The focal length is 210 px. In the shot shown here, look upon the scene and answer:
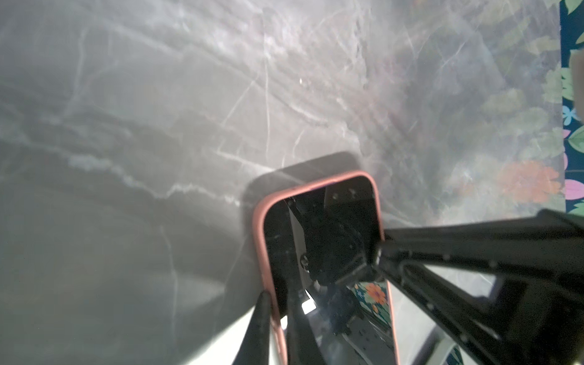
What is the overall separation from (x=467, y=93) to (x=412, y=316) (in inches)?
7.46

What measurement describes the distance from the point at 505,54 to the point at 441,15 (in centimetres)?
13.1

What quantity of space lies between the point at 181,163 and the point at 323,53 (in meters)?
0.094

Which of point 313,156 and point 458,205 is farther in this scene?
point 458,205

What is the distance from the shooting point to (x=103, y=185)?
0.070 m

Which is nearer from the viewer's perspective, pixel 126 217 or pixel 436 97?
pixel 126 217

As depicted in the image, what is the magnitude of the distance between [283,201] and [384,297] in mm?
84

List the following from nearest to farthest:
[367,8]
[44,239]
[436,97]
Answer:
[44,239] → [367,8] → [436,97]

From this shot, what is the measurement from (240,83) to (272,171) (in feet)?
0.134

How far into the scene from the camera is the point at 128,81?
7.3 cm

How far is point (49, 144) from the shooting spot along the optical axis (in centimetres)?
6.3

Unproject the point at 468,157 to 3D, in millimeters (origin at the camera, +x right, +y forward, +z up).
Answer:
(165, 204, 22)

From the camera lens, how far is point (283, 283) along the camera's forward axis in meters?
0.101

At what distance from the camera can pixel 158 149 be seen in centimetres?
7.8

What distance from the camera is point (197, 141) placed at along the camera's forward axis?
0.281 feet

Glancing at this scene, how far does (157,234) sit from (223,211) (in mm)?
26

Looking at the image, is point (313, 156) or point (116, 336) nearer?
point (116, 336)

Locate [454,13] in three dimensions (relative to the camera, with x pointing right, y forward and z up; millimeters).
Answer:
(140, 189, 136)

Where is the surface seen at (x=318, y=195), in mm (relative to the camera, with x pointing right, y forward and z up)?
(13, 109, -6)

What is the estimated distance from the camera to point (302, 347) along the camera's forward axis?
0.206 ft

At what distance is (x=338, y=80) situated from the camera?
0.123 metres

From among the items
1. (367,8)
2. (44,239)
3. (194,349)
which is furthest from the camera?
(367,8)

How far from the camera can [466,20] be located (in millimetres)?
199
